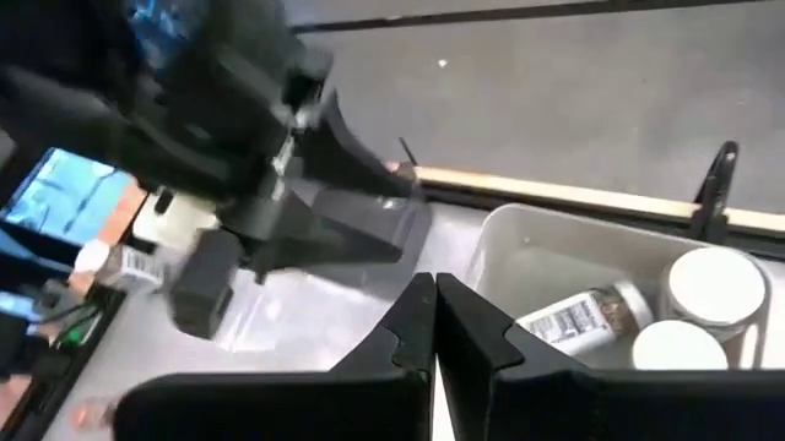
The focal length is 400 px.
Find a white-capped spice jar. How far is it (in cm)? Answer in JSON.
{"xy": [126, 270], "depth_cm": 53.8}
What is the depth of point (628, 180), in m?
1.242
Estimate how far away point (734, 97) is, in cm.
122.3
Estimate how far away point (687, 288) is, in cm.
24.6
